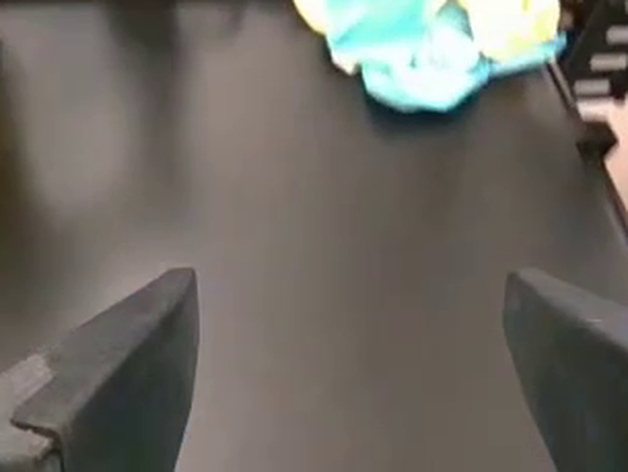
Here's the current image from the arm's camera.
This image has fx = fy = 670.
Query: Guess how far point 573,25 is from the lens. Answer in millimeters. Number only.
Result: 741
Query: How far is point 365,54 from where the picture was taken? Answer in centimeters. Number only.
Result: 57.7
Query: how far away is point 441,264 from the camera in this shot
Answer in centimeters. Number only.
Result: 49.6
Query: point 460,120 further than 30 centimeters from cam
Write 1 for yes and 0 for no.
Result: 1
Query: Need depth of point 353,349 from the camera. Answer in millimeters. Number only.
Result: 456
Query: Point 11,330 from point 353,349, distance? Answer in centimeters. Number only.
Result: 22.7
